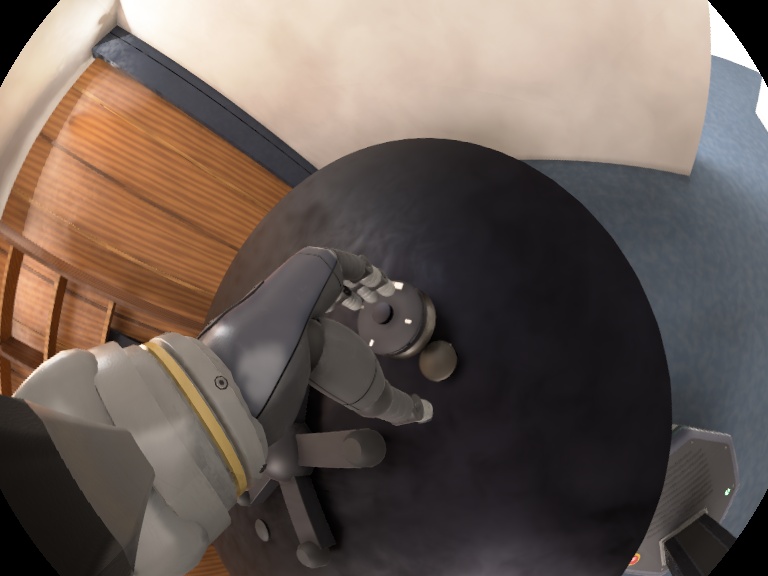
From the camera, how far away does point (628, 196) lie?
0.79 meters

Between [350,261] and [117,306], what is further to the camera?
[117,306]

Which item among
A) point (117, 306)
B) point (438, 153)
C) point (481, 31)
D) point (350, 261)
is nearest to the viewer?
point (350, 261)

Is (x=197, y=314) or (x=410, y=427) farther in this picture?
(x=197, y=314)

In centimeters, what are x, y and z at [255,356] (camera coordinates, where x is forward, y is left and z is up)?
(7.0, 3.8, -2.0)

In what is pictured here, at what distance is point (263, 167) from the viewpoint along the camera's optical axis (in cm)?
187.2

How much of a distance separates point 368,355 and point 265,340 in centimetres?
4.6

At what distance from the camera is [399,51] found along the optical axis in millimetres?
850

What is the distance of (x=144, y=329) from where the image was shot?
52.98 inches

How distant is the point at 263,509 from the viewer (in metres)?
0.37

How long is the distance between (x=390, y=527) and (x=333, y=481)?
0.383 ft

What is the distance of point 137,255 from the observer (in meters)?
1.25

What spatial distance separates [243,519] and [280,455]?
1.229ft

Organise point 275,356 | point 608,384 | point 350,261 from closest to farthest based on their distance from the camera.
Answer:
point 275,356 → point 350,261 → point 608,384

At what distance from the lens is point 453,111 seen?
1114mm

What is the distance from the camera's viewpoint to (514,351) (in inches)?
10.13

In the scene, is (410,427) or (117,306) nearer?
(410,427)

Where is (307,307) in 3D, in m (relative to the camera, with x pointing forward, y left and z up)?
(0.099, 0.030, -0.008)

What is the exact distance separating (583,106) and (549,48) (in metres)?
0.31

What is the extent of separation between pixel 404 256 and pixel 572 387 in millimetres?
297

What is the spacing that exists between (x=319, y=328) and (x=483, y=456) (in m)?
0.25

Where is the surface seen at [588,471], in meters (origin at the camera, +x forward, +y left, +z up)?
(0.156, -0.203, -0.182)

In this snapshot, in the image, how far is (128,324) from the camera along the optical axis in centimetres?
124.1
